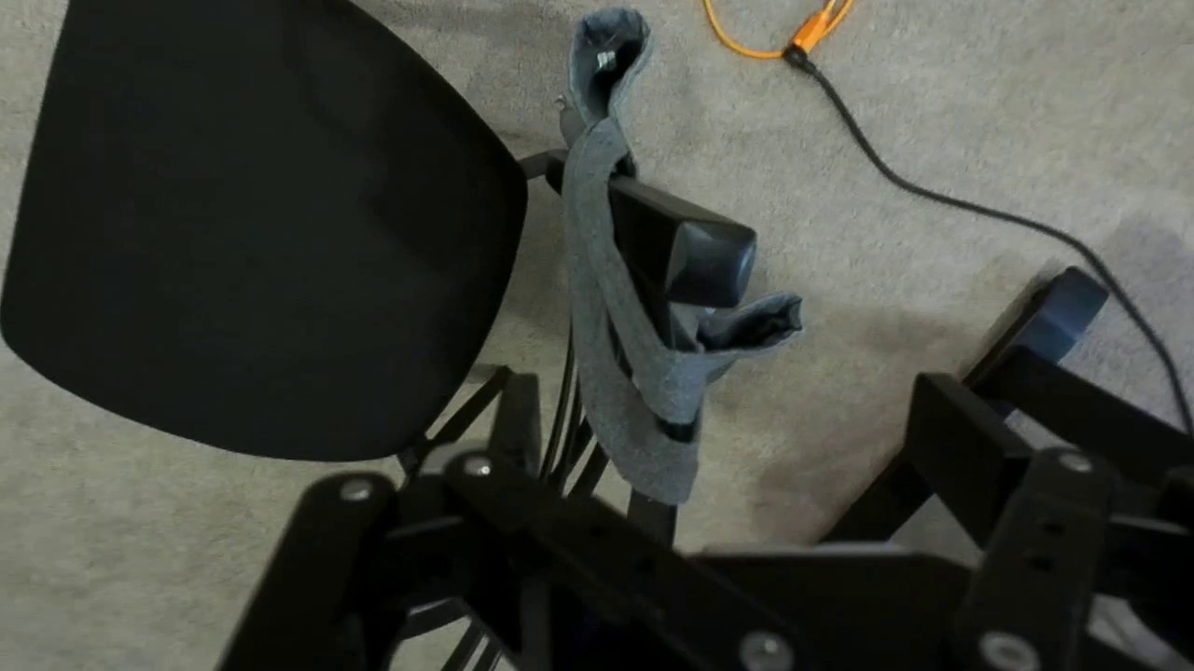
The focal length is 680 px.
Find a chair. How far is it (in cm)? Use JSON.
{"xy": [262, 234], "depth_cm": 61.3}
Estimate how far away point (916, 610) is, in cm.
8.5
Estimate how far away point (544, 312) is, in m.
1.121
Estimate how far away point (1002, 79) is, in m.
0.996
